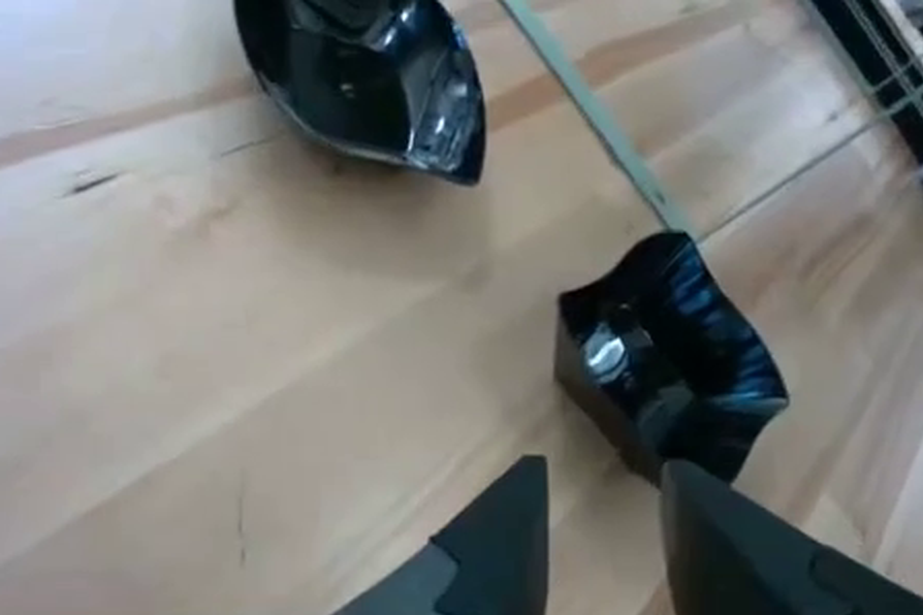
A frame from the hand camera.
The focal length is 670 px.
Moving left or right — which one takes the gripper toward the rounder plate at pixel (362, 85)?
left
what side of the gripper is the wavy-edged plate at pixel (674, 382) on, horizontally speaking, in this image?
right
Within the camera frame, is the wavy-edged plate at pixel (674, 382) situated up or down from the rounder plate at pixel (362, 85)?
down
